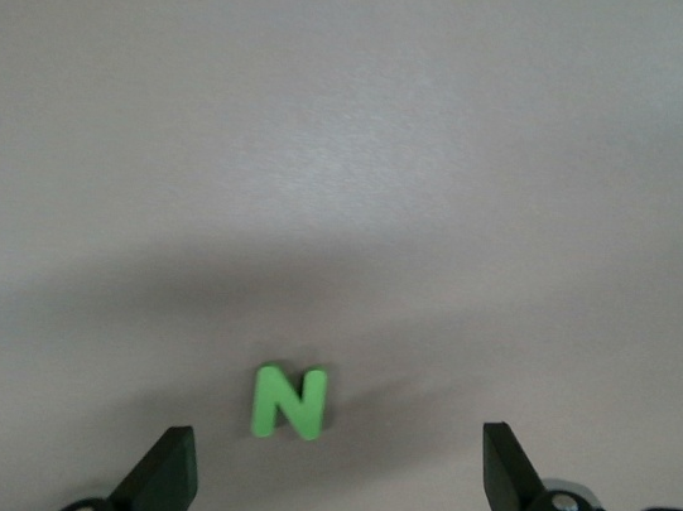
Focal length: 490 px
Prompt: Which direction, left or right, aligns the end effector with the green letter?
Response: left

